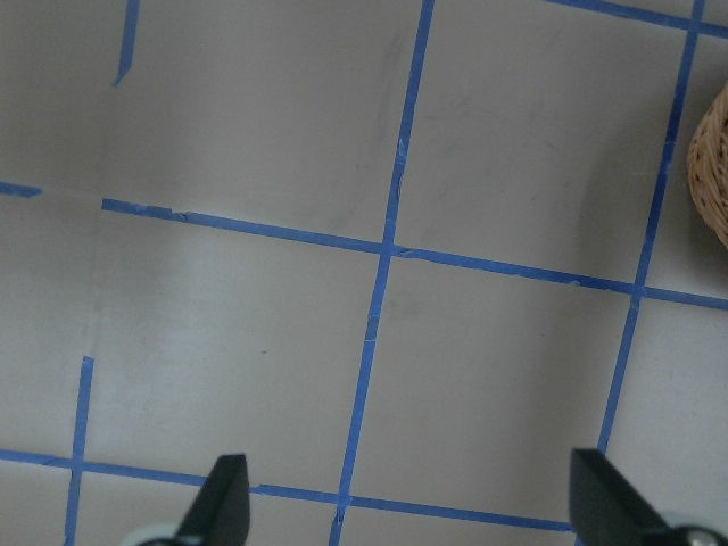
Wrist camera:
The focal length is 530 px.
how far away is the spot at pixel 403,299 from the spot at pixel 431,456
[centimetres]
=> approximately 15.1 centimetres
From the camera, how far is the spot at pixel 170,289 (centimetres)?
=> approximately 46.3 centimetres
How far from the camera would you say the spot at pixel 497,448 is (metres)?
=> approximately 0.495 metres
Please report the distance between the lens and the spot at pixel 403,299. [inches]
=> approximately 18.6 inches
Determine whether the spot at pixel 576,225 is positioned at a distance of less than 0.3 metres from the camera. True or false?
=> false
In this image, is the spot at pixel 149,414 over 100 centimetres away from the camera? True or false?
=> false
